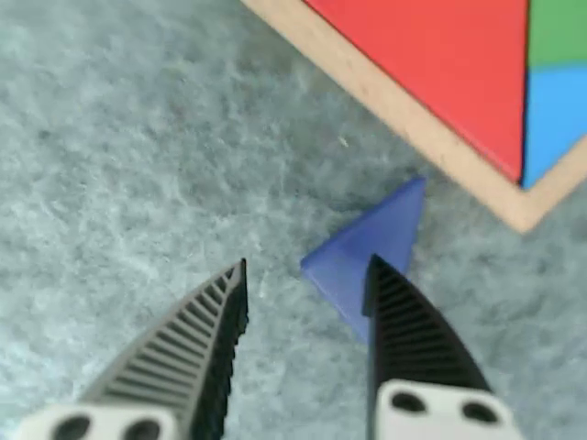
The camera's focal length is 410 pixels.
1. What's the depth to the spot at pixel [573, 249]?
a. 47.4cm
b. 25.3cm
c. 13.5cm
c
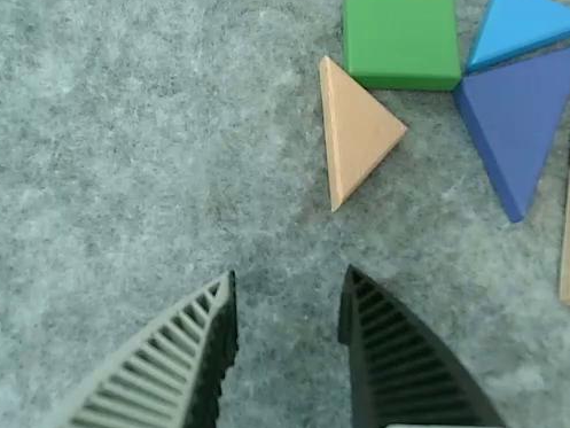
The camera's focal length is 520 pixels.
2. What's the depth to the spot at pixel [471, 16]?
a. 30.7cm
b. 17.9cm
b
